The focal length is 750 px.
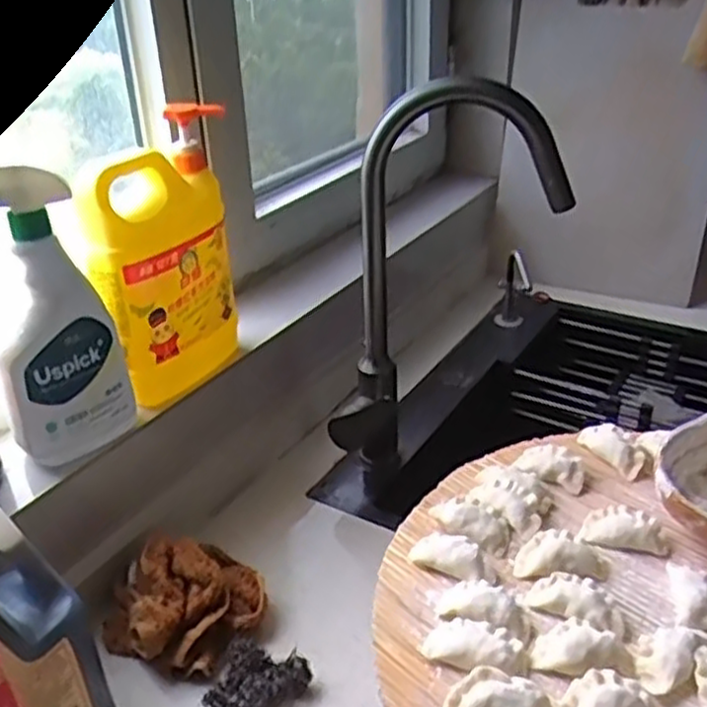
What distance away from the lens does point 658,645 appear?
49.6 cm

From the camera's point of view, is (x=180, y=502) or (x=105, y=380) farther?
(x=180, y=502)

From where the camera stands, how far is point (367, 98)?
4.550 feet

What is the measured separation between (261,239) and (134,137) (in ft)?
0.696

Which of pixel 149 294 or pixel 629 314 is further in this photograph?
pixel 629 314

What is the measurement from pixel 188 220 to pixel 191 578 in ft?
1.062

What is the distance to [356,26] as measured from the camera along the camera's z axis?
4.313 ft

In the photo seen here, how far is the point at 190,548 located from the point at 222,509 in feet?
0.567

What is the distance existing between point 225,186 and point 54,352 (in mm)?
377

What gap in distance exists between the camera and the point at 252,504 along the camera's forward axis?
848 mm

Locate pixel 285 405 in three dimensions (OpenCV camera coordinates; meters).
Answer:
(-0.081, 0.062, 0.900)

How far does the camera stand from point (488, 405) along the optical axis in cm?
117.8

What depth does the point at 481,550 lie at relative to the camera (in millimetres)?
578

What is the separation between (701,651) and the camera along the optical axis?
492mm

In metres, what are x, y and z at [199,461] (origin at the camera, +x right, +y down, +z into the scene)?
(-0.171, 0.120, 0.838)

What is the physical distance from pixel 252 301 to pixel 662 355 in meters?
0.629

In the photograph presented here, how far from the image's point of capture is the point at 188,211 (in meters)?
0.707

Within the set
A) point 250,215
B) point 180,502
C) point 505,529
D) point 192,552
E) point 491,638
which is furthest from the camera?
point 250,215

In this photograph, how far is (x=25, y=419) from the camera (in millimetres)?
631

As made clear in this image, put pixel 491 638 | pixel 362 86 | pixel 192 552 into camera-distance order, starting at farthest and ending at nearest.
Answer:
pixel 362 86 > pixel 192 552 > pixel 491 638

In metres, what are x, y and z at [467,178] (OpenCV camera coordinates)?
(0.189, -0.291, 1.252)

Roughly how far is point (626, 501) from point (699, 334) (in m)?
0.569

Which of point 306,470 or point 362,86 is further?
point 362,86
